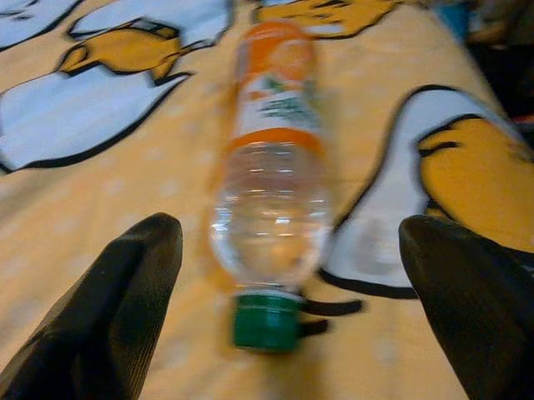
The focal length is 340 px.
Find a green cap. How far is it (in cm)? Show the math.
Location: (265, 322)
Opposite edges: (232, 316), (298, 321)
Span in the image = sqrt((298 - 232)**2 + (321 - 316)**2) = 66 px
True span ~ 2.8 cm
Depth = focal length * true span / span in the image = 340 * 2.8 / 66 = 14.4 cm
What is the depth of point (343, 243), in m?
0.17
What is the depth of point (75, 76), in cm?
26.1
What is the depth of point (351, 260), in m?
0.16
